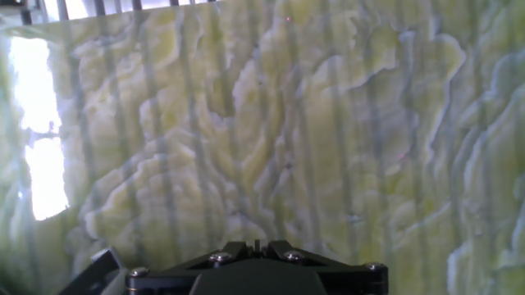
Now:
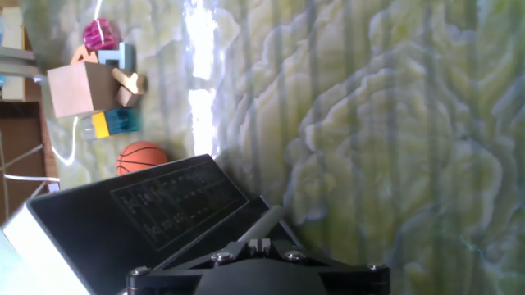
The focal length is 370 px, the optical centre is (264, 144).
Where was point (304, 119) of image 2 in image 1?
[83, 206]
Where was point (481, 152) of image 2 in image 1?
[248, 224]
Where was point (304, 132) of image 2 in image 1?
[84, 220]
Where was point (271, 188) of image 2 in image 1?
[54, 281]
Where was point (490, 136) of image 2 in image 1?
[255, 210]
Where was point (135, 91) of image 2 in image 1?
out of view
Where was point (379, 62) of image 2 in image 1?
[152, 147]
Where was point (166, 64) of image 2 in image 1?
out of view
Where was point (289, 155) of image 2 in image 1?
[70, 245]
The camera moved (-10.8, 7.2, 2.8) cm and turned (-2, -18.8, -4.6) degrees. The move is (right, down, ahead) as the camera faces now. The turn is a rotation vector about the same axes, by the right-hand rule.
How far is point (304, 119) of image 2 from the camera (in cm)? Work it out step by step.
In image 1: (83, 206)
Lens distortion: small
With the camera's turn undone = (83, 206) rotated by (2, 18.8, 4.6) degrees = (214, 179)
Parallax in x = 214 - 304 = -90 px
Pixels from centre = 214 - 264 = -50 px
Depth = (focal length * move right - pixels from centre * move ahead) / parallax = (370 * (-10.8) - (-50) * 2.8) / (-90) = (-3996 - (-140)) / (-90) = -3856 / (-90) = 42.8 cm
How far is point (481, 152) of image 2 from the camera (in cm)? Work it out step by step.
In image 1: (248, 224)
Lens distortion: small
With the camera's turn undone = (248, 224) rotated by (2, 18.8, 4.6) degrees = (366, 217)
Parallax in x = 366 - 481 = -115 px
Pixels from centre = 366 - 264 = 102 px
Depth = (focal length * move right - pixels from centre * move ahead) / parallax = (370 * (-10.8) - 102 * 2.8) / (-115) = (-3996 - 285.6) / (-115) = -4281.6 / (-115) = 37.2 cm
